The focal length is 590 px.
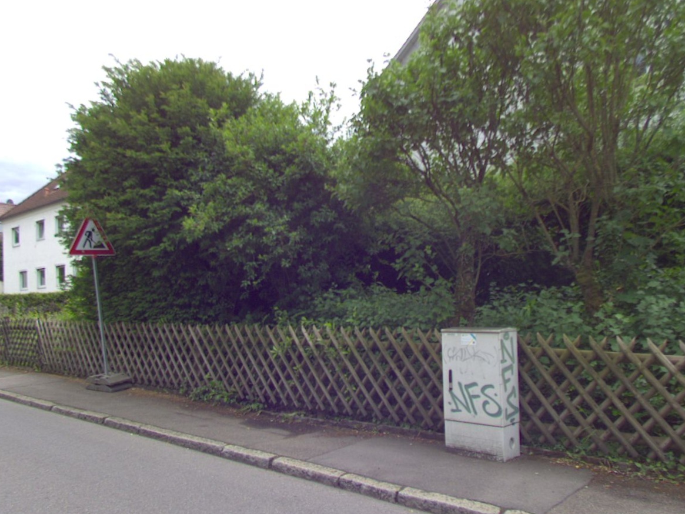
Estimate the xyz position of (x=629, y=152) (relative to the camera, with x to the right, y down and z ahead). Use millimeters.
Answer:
(2642, -938, 5607)

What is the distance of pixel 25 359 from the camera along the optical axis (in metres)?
12.0

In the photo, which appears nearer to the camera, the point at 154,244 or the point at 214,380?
the point at 214,380

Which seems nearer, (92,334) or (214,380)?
(214,380)

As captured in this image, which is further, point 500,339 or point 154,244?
point 154,244

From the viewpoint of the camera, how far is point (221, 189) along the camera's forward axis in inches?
309

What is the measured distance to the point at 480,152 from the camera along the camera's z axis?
6.75m

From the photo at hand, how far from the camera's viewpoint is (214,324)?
9352 mm

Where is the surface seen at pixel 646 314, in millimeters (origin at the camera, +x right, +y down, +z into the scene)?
(2997, 555, 5930)

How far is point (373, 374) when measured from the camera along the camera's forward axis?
6940 millimetres

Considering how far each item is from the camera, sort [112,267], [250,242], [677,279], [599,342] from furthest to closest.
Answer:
[112,267] > [250,242] > [677,279] > [599,342]

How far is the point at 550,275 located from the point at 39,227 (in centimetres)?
3415

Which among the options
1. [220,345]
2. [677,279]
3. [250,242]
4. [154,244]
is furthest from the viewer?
[154,244]

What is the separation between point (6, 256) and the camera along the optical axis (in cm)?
3772

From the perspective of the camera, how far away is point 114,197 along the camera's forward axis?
867 cm

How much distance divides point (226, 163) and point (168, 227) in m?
1.32

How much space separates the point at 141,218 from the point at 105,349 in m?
3.50

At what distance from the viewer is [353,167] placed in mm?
7252

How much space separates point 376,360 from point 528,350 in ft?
6.70

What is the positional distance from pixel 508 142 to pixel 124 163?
19.1 feet

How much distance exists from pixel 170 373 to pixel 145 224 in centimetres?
222

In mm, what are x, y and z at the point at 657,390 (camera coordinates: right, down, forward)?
(2491, 1029, 4728)

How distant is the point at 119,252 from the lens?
9.23m
